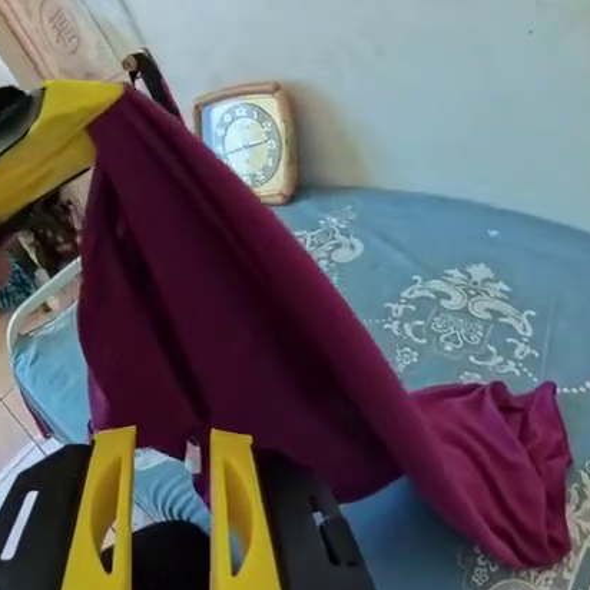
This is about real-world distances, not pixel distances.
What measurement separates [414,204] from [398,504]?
34.41 inches

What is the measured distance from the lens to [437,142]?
42.97 inches

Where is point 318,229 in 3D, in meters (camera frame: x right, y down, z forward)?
(0.066, -0.173, 1.126)

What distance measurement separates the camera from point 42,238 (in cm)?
223.2

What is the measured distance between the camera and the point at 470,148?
41.15 inches

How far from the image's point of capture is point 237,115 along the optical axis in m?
1.335

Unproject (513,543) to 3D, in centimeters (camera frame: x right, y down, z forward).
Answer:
(25.7, 23.2, 36.3)

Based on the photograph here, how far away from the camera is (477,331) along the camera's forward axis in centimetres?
70.7

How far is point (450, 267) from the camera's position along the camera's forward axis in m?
0.876

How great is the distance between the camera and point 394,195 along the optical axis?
1.208 metres

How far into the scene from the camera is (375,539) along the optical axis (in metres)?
0.420

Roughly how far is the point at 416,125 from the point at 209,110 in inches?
26.73

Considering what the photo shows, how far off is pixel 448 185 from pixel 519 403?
0.777m

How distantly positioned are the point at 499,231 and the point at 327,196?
51.7cm

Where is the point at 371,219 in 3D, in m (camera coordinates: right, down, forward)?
(0.202, -0.200, 1.108)

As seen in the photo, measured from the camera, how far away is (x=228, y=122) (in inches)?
53.89
